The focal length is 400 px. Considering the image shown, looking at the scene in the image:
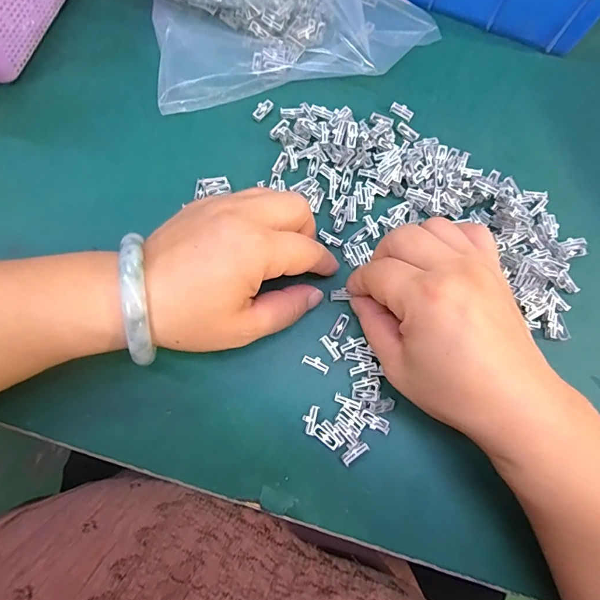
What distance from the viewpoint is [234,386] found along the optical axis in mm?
239

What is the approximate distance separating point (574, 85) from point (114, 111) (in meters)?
0.332

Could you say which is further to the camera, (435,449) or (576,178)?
(576,178)

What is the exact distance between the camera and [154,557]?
0.182 m

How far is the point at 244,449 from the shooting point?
0.233m

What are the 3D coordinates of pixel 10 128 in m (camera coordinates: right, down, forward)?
(-0.197, -0.117, 0.269)

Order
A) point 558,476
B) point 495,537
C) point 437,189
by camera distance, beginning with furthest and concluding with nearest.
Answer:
point 437,189 → point 495,537 → point 558,476

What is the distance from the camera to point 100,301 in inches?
7.27

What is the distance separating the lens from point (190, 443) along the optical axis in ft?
0.766

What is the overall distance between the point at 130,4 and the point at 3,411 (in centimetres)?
29.7

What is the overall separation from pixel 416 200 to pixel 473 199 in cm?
3.9

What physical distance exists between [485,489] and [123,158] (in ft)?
0.993

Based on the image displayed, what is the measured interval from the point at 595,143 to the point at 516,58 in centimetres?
8.7

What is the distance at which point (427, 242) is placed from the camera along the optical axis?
20.1cm

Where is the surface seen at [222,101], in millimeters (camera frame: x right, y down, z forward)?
(-55, -142, 280)

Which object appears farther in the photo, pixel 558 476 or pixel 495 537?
pixel 495 537

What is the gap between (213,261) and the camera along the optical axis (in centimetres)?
18.5

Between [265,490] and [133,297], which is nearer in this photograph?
[133,297]

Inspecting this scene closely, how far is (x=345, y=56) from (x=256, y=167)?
104 mm

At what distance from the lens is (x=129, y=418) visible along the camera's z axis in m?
0.234

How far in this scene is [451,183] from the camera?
0.256 meters

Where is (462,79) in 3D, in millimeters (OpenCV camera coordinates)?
(120, -164, 290)

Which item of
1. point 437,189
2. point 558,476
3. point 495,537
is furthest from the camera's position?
point 437,189
